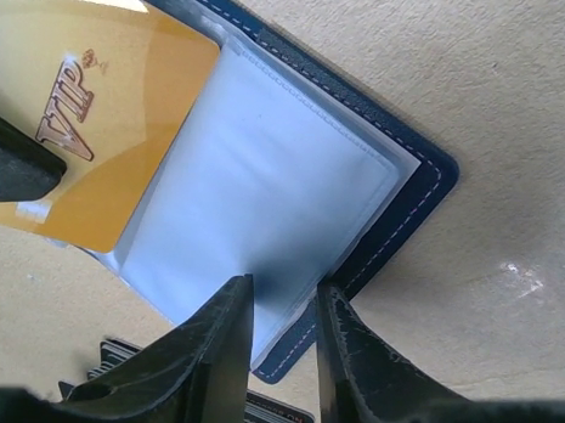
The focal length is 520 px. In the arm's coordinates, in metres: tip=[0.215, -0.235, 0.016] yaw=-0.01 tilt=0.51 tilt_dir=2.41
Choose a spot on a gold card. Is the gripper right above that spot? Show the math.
Gold card: at (78, 61)
Spot straight below the gripper: (285, 291)
Offset right in the image ≈ -0.050 m
Offset up in the image ≈ 0.063 m
Image right, in the arm's axes = (cos(yaw), sin(yaw)) = (cos(-0.01), sin(-0.01)) = (1.000, -0.010)
Image up, in the arm's axes = (-sin(yaw), cos(yaw)) = (0.010, 1.000)
Move = offset right * image right + offset up * image up = -0.050 * (1.000, -0.010) + 0.063 * (0.010, 1.000) = (-0.049, 0.064) m
Goal = tip + move = (0.215, -0.235) + (-0.049, 0.064) = (0.166, -0.171) m
Distance to move = sqrt((-0.049)^2 + 0.064^2) = 0.081 m
Lined up (within 0.02 m)? 0.081 >= 0.02, so no
